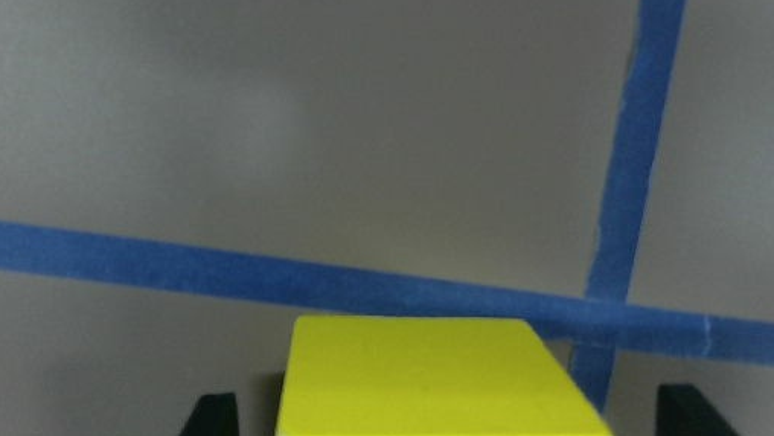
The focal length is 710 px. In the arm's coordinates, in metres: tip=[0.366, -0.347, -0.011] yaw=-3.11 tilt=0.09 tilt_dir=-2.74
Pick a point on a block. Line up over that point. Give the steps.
Block: at (412, 416)
Spot straight below the gripper: (442, 407)
Error right in the image ~ -0.012 m
Error up in the image ~ 0.023 m
Image right, in the arm's axes = (cos(yaw), sin(yaw)) = (cos(-3.11), sin(-3.11)) = (-1.000, -0.032)
Image up, in the arm's axes = (-sin(yaw), cos(yaw)) = (0.032, -1.000)
Move = error right * image right + error up * image up = -0.012 * (-1.000, -0.032) + 0.023 * (0.032, -1.000) = (0.013, -0.023) m
New position = tip + move = (0.366, -0.347) + (0.013, -0.023) = (0.379, -0.370) m
Length of the move = sqrt(0.013**2 + (-0.023)**2) = 0.026 m
Lined up already (within 0.02 m)? 0.026 >= 0.02, so no
